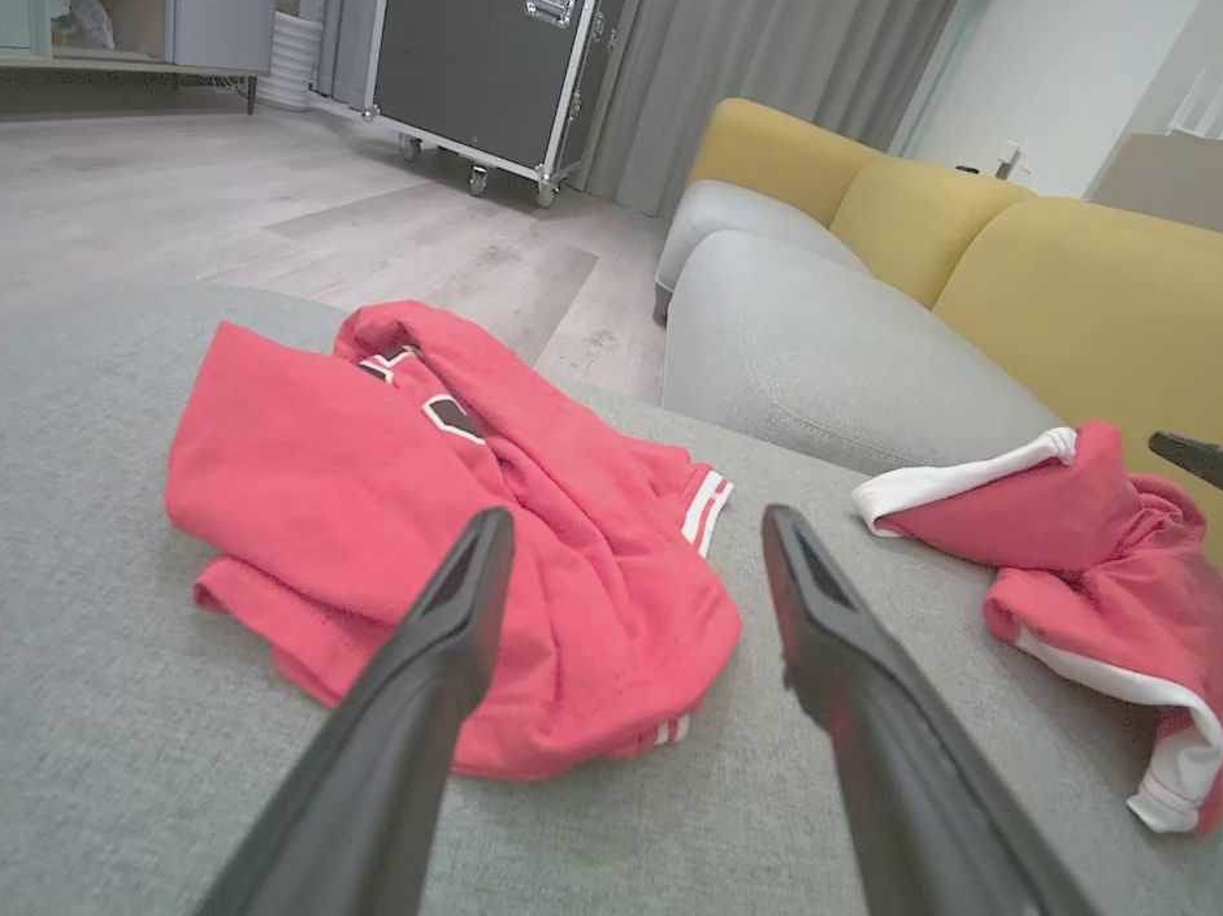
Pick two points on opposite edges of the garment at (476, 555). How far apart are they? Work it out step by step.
Physical size ≈ 18.9 cm
Endpoints: (190, 399), (709, 682)
Size in pixels = √((709 - 190)² + (682 - 399)²) = 591 px
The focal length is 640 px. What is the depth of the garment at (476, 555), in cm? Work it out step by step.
Depth = focal length · physical size / size in pixels = 640 · 18.9 / 591 = 20.5 cm
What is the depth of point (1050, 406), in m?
1.048
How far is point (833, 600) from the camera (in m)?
0.085
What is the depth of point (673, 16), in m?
3.023
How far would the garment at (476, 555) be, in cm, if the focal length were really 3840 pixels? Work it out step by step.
Depth = focal length · physical size / size in pixels = 3840 · 18.9 / 591 = 122.8 cm
